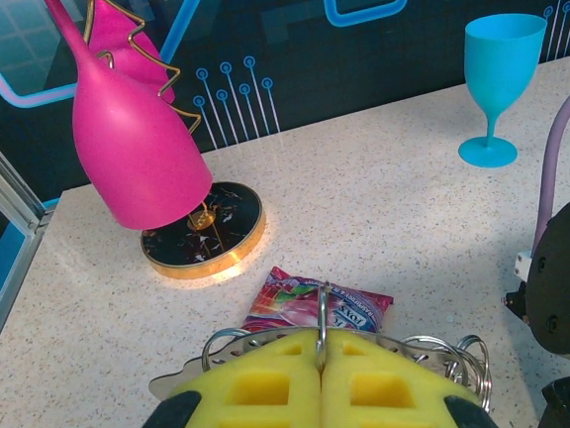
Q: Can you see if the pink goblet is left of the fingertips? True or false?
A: true
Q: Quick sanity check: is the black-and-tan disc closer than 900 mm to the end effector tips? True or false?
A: true
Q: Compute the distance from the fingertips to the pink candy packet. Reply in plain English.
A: I estimate 272 mm.
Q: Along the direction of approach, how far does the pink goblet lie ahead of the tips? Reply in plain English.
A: 181 mm along the approach axis.
